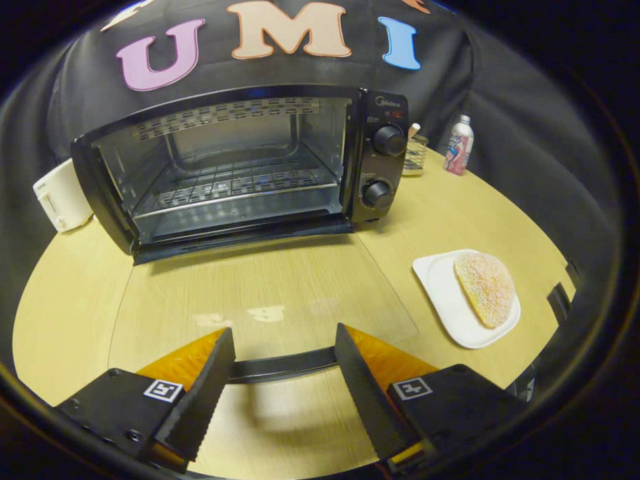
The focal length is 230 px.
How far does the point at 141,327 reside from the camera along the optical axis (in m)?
0.160

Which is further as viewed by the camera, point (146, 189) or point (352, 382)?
point (146, 189)

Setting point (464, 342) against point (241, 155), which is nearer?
point (464, 342)

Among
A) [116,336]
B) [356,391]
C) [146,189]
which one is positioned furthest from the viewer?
[146,189]

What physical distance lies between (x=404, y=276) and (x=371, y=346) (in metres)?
0.144

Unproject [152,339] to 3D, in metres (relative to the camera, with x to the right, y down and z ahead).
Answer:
(-0.158, 0.111, 0.152)

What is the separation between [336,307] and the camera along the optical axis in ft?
0.672

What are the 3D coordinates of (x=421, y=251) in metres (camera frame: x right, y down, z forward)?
(0.133, 0.015, 0.274)

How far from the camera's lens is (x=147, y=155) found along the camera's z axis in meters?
0.219

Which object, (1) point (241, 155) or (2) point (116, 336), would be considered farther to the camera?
(1) point (241, 155)

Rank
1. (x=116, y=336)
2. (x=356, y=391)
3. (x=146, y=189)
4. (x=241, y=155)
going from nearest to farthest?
(x=356, y=391) → (x=116, y=336) → (x=146, y=189) → (x=241, y=155)

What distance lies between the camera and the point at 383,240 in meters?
0.288

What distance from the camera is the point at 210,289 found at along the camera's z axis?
21.1 cm

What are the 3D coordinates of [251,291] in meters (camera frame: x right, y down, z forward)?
(-0.068, 0.059, 0.215)

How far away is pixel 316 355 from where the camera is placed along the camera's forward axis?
0.508ft

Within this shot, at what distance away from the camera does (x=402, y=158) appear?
0.745ft

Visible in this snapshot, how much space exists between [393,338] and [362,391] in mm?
108

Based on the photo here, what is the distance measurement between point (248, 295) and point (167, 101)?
0.223 meters

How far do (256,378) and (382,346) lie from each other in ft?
0.334

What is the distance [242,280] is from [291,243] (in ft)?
0.270

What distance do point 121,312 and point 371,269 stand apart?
29.3cm

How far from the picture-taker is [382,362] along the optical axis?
3.68 inches

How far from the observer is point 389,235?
299 millimetres
